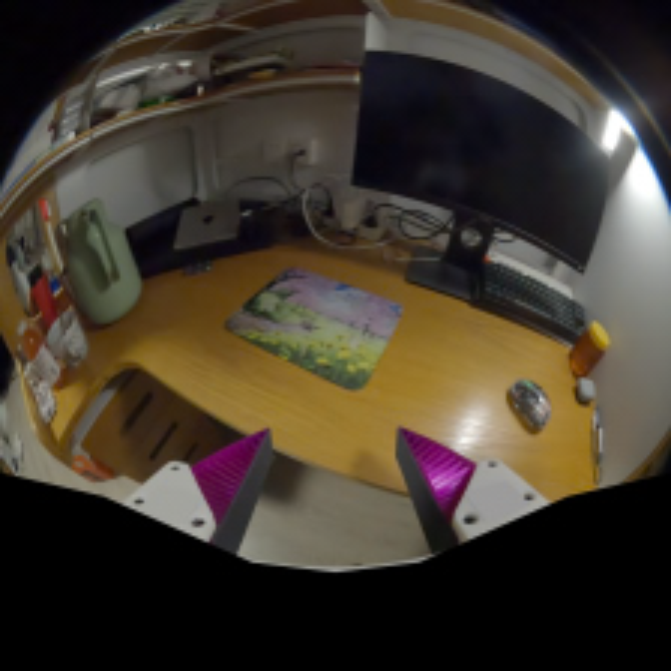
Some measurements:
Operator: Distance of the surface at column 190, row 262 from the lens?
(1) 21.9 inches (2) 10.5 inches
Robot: (1)
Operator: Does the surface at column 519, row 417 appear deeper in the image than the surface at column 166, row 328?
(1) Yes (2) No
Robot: (2)
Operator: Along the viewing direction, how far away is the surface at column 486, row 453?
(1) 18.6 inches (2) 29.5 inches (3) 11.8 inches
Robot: (3)
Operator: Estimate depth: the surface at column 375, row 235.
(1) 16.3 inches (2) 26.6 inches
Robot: (2)
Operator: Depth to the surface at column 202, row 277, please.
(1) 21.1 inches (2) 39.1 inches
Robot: (1)
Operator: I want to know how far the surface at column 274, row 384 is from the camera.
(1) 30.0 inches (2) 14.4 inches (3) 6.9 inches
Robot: (2)
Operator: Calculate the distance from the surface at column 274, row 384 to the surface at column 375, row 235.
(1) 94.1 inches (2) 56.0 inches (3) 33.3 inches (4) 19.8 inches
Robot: (4)
